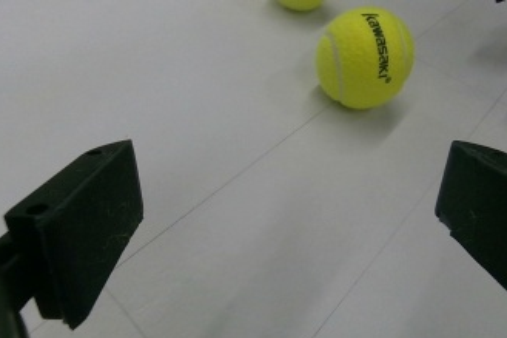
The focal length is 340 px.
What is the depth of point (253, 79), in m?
0.263
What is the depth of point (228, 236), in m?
0.181
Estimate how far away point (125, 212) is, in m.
0.086
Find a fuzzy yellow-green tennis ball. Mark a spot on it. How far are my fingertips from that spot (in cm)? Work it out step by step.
Where the fingertips would meet: at (282, 170), depth ≈ 10.8 cm
Fuzzy yellow-green tennis ball: at (364, 53), depth ≈ 20.4 cm
Forward = object depth − fingertip depth = 20.4 − 10.8 = 9.6 cm
Right of the fingertips ≈ 5.4 cm
Down from the fingertips ≈ -7.6 cm
Straight-line distance = √(forward² + right² + down²) = √(9.6² + 5.4² + (-7.6)²) = 13.4 cm
